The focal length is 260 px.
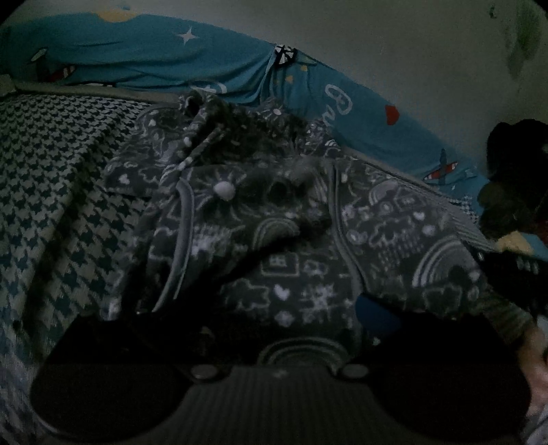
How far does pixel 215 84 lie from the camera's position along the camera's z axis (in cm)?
43.9

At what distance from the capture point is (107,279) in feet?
0.516

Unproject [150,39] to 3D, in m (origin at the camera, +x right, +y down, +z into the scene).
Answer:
(-0.256, -0.387, 0.346)

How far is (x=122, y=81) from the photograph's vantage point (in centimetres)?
37.1

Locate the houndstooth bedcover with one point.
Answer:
(51, 178)

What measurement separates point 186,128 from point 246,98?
0.819 ft

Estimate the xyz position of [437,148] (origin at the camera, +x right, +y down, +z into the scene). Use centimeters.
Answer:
(51.6, -28.2, 68.3)

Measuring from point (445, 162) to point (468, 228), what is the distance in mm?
238

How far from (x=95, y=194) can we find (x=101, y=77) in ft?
1.167

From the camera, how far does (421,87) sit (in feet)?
1.996

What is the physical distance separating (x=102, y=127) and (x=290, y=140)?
0.322 metres

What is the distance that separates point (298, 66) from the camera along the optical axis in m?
0.468

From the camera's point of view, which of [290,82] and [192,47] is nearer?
[192,47]

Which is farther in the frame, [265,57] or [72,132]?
[265,57]

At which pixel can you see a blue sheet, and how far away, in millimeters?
[212, 68], 419 millimeters

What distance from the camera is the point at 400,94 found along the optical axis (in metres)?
0.616

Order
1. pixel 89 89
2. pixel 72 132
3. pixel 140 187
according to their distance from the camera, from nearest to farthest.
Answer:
pixel 140 187 < pixel 72 132 < pixel 89 89

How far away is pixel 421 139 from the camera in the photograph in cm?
64.9

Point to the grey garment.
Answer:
[281,240]

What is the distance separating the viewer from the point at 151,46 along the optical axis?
1.159 feet
